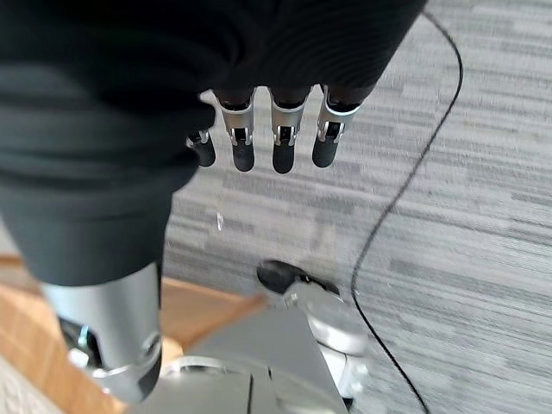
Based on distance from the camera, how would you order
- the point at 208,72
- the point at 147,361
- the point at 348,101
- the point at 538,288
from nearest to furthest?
the point at 208,72, the point at 147,361, the point at 348,101, the point at 538,288

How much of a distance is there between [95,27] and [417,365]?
0.68 metres

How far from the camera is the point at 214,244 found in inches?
25.62

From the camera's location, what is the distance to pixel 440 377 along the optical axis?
1.752ft

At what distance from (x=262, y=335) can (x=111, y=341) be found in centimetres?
14.2

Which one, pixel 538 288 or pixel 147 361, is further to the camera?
pixel 538 288

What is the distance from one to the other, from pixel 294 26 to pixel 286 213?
1.857ft

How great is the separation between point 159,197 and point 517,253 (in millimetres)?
711

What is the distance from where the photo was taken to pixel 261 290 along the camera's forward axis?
0.61 metres

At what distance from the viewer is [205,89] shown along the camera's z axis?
0.213 feet

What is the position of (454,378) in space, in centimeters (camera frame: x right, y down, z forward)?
(37.5, 31.0, 53.1)

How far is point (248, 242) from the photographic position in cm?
63.6

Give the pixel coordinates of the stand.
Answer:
(26,332)

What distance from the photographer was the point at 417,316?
552 mm

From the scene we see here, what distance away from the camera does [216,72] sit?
0.211 ft

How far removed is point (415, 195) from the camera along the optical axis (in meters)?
0.58

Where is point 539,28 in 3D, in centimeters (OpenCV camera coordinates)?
(60.8, -42.2, 57.4)

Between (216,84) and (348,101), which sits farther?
(348,101)
